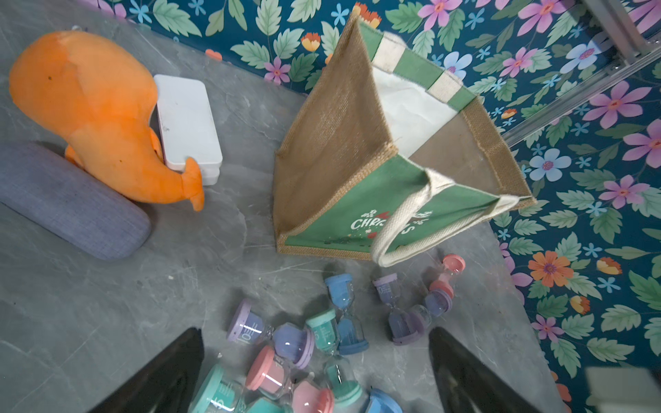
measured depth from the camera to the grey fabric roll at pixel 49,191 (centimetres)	22.8
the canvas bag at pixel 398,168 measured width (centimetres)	28.4
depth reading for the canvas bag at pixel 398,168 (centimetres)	19.1
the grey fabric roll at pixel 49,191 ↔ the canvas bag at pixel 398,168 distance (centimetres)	33.5
